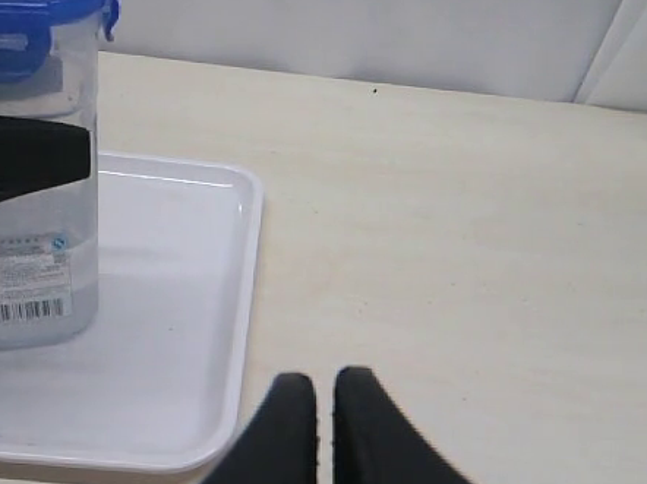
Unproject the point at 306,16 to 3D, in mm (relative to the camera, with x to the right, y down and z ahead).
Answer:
(-16, -207, 669)

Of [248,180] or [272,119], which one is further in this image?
[272,119]

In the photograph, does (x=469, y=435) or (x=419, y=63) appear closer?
(x=469, y=435)

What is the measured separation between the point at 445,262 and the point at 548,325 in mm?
75

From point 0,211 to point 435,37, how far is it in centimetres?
48.5

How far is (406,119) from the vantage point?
0.65 m

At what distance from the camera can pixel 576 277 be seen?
0.48m

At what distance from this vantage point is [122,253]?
43.0 cm

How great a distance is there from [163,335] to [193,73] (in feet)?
1.17

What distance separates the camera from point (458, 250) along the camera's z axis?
0.49 metres

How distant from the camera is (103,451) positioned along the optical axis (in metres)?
0.32

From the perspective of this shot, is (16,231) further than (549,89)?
No

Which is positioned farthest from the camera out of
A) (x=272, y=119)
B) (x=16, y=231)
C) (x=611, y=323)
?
(x=272, y=119)

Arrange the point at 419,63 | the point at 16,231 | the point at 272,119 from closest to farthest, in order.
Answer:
the point at 16,231 → the point at 272,119 → the point at 419,63

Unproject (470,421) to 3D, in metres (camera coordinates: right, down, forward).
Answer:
(0.073, 0.090, 0.364)

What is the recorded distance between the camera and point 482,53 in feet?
2.28

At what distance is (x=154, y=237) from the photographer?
0.45 meters

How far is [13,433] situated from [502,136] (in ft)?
1.58

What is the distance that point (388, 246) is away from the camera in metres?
0.48

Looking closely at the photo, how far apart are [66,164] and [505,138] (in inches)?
18.09

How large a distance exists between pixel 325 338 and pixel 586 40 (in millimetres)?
452

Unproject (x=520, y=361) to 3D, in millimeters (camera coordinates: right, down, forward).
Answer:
(109, 67, 406)

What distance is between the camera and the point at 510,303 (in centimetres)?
44.9
